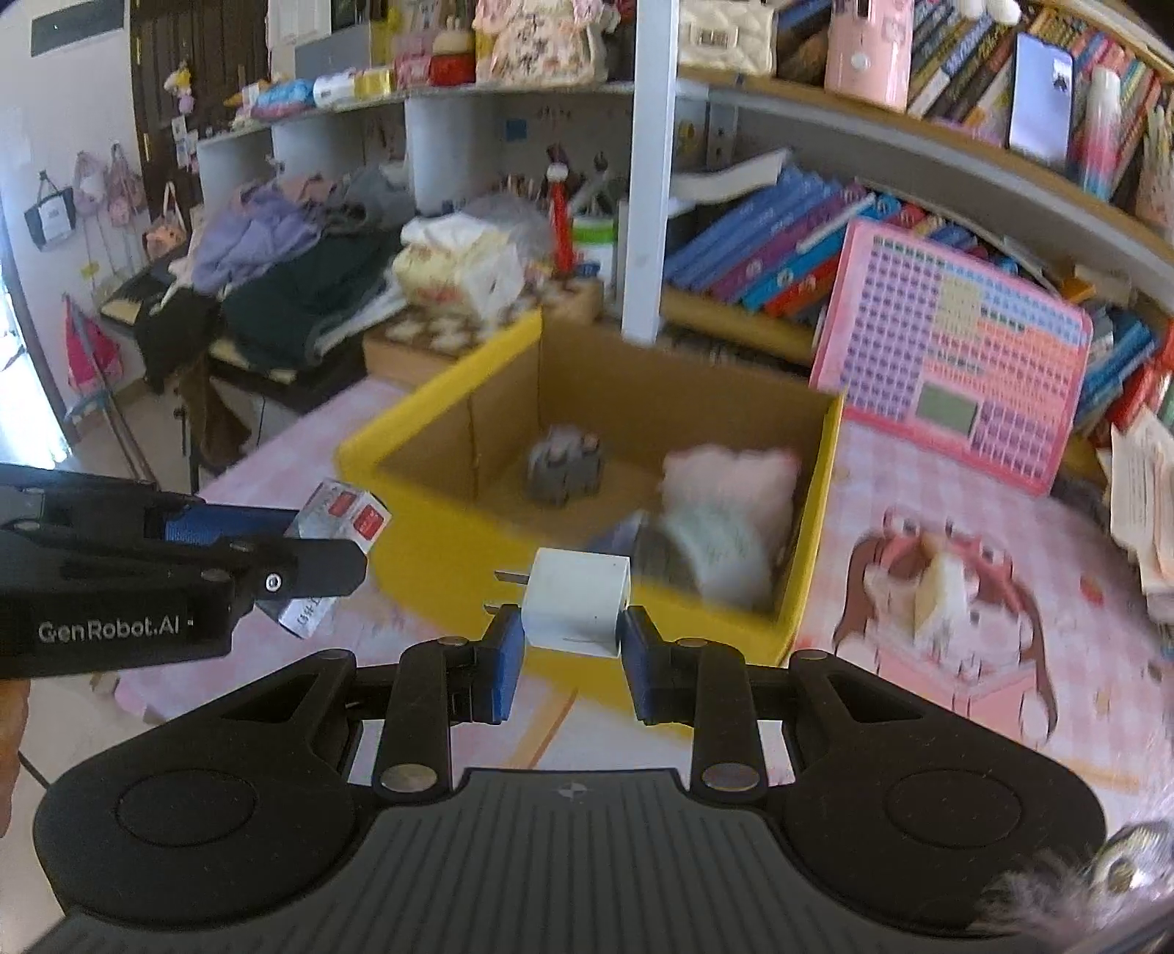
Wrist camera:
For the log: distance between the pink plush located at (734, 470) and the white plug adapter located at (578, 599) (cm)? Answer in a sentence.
Taking depth into account, the pink plush located at (734, 470) and the white plug adapter located at (578, 599) are 23.3cm apart.
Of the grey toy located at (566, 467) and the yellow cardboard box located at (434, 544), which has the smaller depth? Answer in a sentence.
Measured from the camera, the closer of the grey toy located at (566, 467) and the yellow cardboard box located at (434, 544) is the yellow cardboard box.
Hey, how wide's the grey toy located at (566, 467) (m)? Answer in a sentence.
In reality, the grey toy located at (566, 467) is 0.059m wide.
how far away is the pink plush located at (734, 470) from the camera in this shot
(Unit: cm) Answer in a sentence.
The pink plush located at (734, 470) has a depth from the camera of 34.3cm.
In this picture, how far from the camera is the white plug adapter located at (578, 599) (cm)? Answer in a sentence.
The estimated depth of the white plug adapter located at (578, 599) from the camera is 13.9cm.
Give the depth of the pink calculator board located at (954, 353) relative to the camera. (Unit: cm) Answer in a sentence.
In camera coordinates, the pink calculator board located at (954, 353) has a depth of 46.1cm.
